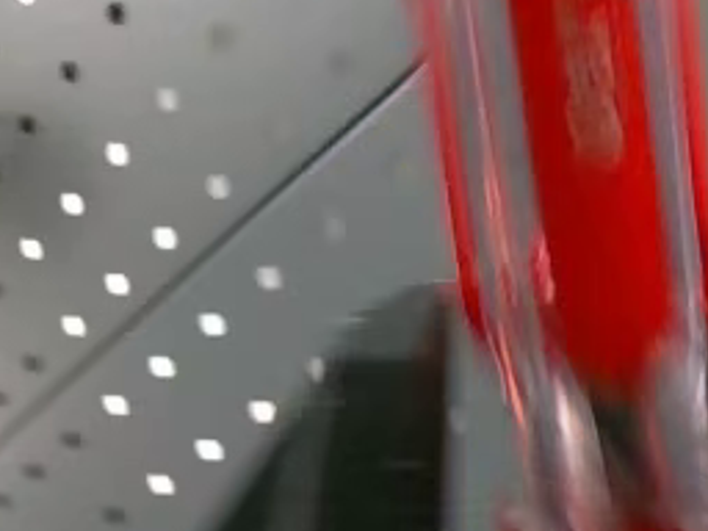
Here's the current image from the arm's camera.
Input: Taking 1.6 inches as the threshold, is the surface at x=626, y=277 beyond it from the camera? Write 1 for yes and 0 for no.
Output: 1
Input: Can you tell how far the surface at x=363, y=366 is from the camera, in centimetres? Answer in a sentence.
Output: The surface at x=363, y=366 is at a depth of 8.3 centimetres.
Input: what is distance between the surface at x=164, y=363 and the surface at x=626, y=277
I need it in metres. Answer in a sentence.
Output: The vector from the surface at x=164, y=363 to the surface at x=626, y=277 has a length of 0.234 metres.
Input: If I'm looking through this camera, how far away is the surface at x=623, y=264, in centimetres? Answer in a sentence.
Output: Seen from the camera, the surface at x=623, y=264 lies at a depth of 8.6 centimetres.
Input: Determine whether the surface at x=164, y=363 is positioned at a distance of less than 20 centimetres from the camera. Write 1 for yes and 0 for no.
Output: 0
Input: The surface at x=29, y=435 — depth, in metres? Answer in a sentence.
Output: The camera is separated from the surface at x=29, y=435 by 0.348 metres.
